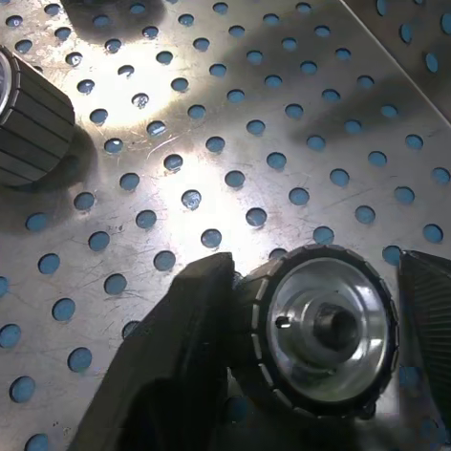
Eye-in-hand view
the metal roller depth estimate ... 7.9 cm
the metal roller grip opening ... 3.9 cm
